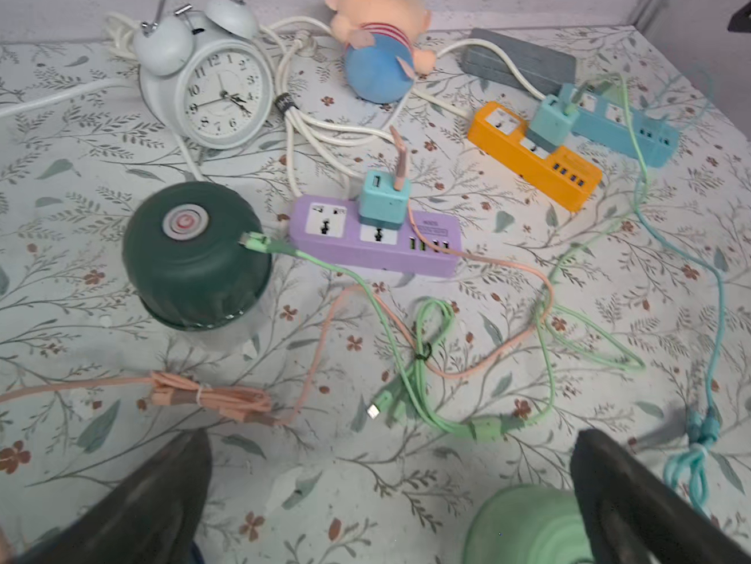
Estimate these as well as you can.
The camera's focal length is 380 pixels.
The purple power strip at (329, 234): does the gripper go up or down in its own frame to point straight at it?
Down.

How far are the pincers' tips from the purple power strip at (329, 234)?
0.259 m.

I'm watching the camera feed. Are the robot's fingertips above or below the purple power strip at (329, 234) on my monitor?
Below.

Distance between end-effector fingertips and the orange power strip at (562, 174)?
0.399 m.

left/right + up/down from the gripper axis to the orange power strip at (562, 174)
Right: 0.182 m, then down: 0.052 m.

